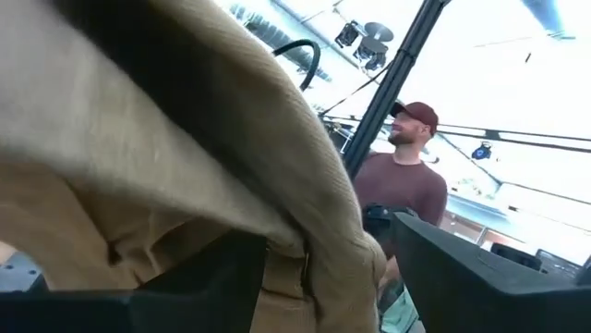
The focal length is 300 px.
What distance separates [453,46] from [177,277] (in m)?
3.638

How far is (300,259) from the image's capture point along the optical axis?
94 mm

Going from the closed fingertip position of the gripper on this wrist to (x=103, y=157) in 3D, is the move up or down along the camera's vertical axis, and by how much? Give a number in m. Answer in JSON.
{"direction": "up", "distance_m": 0.021}

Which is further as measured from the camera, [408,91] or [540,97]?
[408,91]

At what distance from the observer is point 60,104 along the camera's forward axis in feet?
0.179

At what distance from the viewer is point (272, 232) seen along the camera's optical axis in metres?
0.082

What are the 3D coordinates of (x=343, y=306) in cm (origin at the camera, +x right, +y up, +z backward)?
(1.4, -4.3, -9.5)

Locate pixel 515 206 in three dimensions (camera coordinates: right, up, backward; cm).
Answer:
(297.1, -50.2, -403.9)

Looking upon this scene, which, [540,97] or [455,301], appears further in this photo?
[540,97]

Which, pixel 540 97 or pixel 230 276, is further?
pixel 540 97

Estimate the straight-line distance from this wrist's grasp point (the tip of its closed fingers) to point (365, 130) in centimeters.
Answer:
51.3

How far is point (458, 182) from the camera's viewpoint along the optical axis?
166.49 inches

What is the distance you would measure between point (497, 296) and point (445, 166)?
183.02 inches

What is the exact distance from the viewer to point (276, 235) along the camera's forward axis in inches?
3.26

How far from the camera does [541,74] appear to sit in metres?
2.681

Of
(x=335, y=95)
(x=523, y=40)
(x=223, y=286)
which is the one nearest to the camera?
(x=223, y=286)

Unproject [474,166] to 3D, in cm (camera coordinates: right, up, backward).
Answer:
(249.3, 5.4, -420.3)

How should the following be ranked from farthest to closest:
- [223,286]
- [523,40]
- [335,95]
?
[335,95] → [523,40] → [223,286]

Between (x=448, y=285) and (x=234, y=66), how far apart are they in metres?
0.073

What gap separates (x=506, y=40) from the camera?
2647 mm

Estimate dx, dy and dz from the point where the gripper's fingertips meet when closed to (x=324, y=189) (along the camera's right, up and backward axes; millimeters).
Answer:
(-3, 14, 30)

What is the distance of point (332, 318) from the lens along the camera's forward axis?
9.9 centimetres

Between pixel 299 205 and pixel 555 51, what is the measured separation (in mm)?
3328

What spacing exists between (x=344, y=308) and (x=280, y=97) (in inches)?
2.70

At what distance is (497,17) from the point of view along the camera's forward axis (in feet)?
8.321

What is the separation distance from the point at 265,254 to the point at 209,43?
0.214 feet

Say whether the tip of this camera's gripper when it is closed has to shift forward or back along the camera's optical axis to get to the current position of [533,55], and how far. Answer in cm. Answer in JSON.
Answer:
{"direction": "forward", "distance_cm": 247.7}
